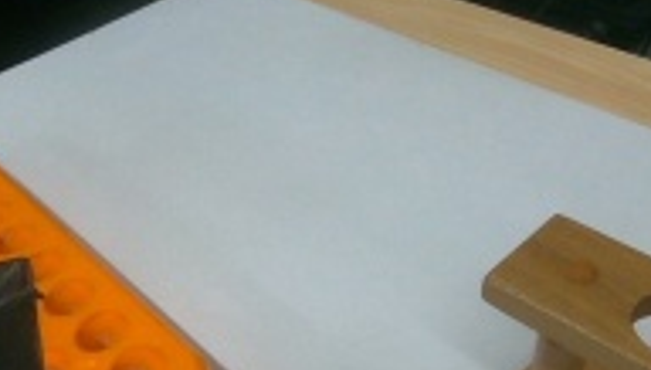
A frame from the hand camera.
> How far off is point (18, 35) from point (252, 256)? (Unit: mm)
Around 943 millimeters.
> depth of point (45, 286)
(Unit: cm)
Around 25.7 centimeters.
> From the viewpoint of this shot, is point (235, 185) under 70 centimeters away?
Yes.
